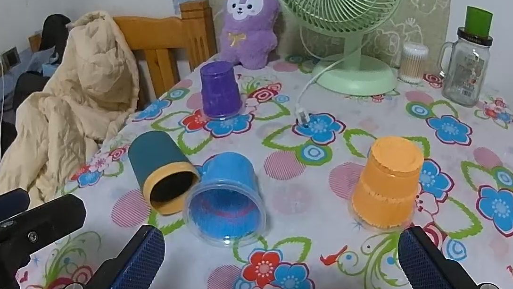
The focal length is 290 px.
**Question:** Is the claim 'the blue cup at [224, 208] is nearer the camera than the purple cup at [221, 97]' true?
**Answer:** Yes.

**Question:** Would the left-right distance between the orange cup at [383, 197] and the purple cup at [221, 97] start shrinking if the orange cup at [383, 197] rolled toward the right of the picture?
**Answer:** No.

**Question:** Consider two statements: the orange cup at [383, 197] is to the right of the purple plush toy at [247, 39], and the orange cup at [383, 197] is to the left of the purple plush toy at [247, 39]. Which statement holds, the first claim or the second claim?
**Answer:** The first claim.

**Question:** Suppose the length of the orange cup at [383, 197] minus the length of the purple plush toy at [247, 39] came out below zero. Must something have gone wrong?
**Answer:** No.

**Question:** Suppose you set the purple cup at [221, 97] and the purple plush toy at [247, 39] one over the other. Which one could be fully concealed beneath the other, the purple plush toy at [247, 39] or the purple cup at [221, 97]?
**Answer:** The purple cup.

